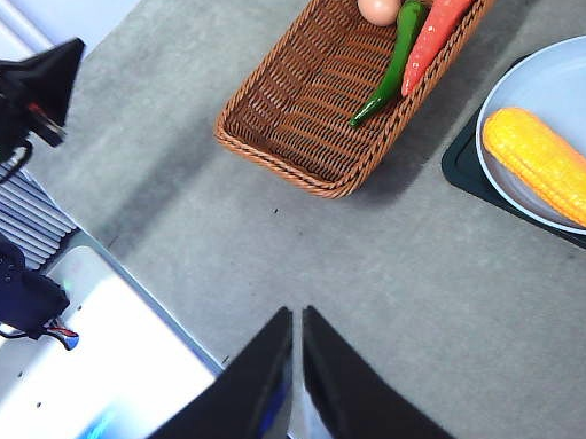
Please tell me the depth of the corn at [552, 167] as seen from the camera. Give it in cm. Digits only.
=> 40.7
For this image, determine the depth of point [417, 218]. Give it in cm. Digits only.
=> 48.5
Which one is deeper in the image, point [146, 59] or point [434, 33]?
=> point [146, 59]
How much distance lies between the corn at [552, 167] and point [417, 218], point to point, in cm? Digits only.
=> 12.3
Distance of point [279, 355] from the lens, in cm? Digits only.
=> 9.5
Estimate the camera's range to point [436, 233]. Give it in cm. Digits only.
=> 47.2
